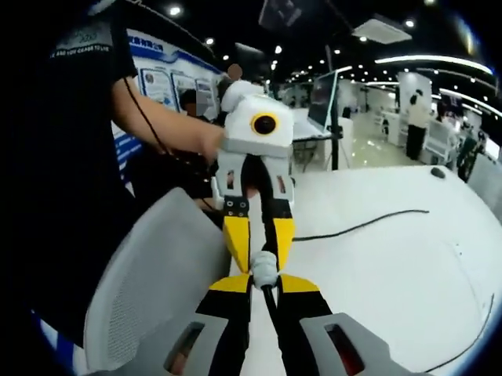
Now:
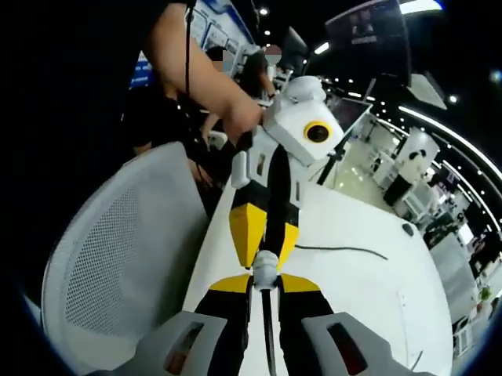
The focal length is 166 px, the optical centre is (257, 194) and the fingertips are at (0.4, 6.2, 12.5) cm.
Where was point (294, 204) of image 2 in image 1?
[280, 198]
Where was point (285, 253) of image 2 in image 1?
[282, 248]
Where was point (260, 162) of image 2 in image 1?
[229, 178]
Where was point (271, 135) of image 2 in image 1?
[230, 150]
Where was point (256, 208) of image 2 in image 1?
[234, 218]
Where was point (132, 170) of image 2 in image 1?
[144, 224]
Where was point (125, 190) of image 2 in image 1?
[142, 243]
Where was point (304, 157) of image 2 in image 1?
[273, 150]
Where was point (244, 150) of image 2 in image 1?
[214, 174]
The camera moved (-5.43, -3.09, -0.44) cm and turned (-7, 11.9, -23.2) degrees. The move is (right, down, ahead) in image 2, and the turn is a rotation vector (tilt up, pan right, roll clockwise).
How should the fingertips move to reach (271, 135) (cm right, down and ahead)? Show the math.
Match in image 1: (230, 150)
Lens distortion: small
Corrected for the turn = (230, 150) rotated by (7, -11.9, 23.2) degrees = (218, 110)
Shift in x = 218 - 271 = -53 px
Pixels from centre = 218 - 257 = -39 px
Depth = (focal length · move right - pixels from centre · move ahead) / shift = (166 · (-5.43) - (-39) · (-0.44)) / (-53) = (-901.38 - 17.16) / (-53) = -918.54 / (-53) = 17.3 cm
Right of the camera ≈ 1.4 cm
Down from the camera ≈ -6.5 cm
Offset = (right, down, depth) - fingertips = (1.4, -6.5, 17.3) - (0.4, 6.2, 12.5) = (1.0, -12.7, 4.8) cm
Between the fingers? no
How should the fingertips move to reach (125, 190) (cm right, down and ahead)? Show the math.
Match in image 1: (142, 243)
Lens distortion: significant, but it mostly cancels in the depth
Corrected for the turn = (142, 243) rotated by (7, -11.9, 23.2) degrees = (75, 164)
Shift in x = 75 - 125 = -50 px
Pixels from centre = 75 - 257 = -182 px
Depth = (focal length · move right - pixels from centre · move ahead) / shift = (166 · (-5.43) - (-182) · (-0.44)) / (-50) = (-901.38 - 80.08) / (-50) = -981.46 / (-50) = 19.6 cm
Right of the camera ≈ -20.5 cm
Down from the camera ≈ -0.6 cm
Offset = (right, down, depth) - fingertips = (-20.5, -0.6, 19.6) - (0.4, 6.2, 12.5) = (-20.9, -6.8, 7.1) cm
Between the fingers? no
